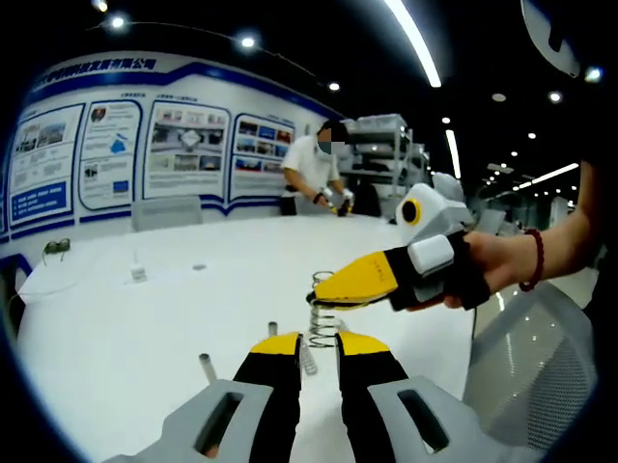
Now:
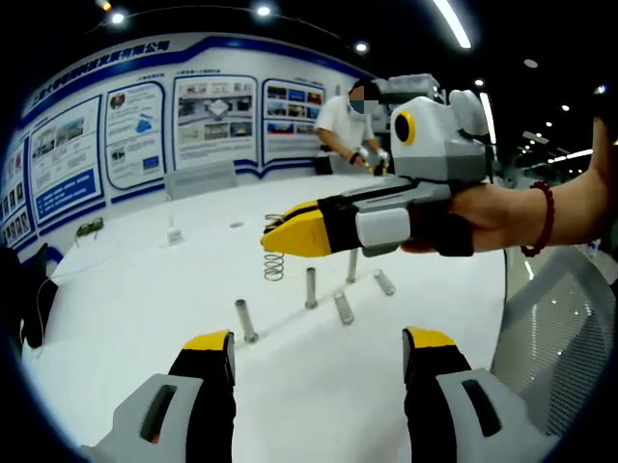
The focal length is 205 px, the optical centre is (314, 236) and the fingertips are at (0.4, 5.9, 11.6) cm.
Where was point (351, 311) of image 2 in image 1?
[314, 362]
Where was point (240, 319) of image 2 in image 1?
[205, 373]
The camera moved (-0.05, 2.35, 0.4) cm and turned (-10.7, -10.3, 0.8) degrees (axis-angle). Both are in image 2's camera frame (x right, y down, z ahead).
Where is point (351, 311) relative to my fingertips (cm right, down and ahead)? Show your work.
Same point in image 1: (314, 362)
Lens distortion: too large to triangulate
Estimated depth ≈ 24.7 cm
Right of the camera ≈ 4.8 cm
Down from the camera ≈ 9.6 cm
Offset = (right, down, depth) - fingertips = (4.8, 9.6, 24.7) - (0.4, 5.9, 11.6) = (4.4, 3.7, 13.1) cm
Between the fingers? no
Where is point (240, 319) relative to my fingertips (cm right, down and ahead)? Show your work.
Same point in image 1: (205, 373)
Lens distortion: too large to triangulate
Estimated depth ≈ 18.5 cm
Right of the camera ≈ -7.4 cm
Down from the camera ≈ 8.4 cm
Offset = (right, down, depth) - fingertips = (-7.4, 8.4, 18.5) - (0.4, 5.9, 11.6) = (-7.8, 2.5, 6.9) cm
Between the fingers? no
